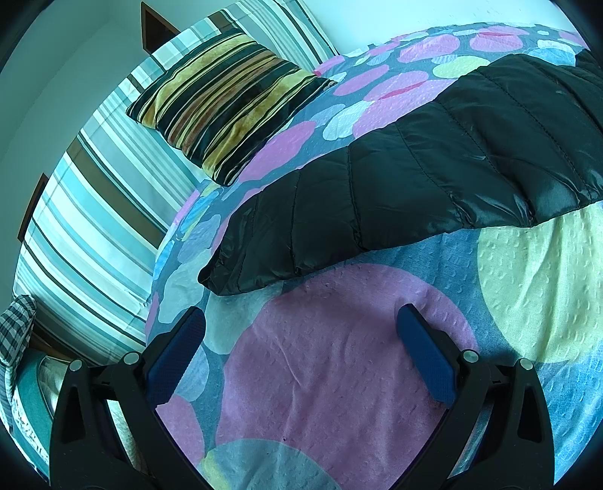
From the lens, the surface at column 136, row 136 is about 43.9 cm away.
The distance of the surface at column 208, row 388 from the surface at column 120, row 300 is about 61.7 cm.
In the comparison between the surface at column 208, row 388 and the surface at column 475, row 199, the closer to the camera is the surface at column 475, row 199.
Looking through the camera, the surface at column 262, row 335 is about 14.3 cm away.
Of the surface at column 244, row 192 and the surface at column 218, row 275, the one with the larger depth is the surface at column 244, row 192.
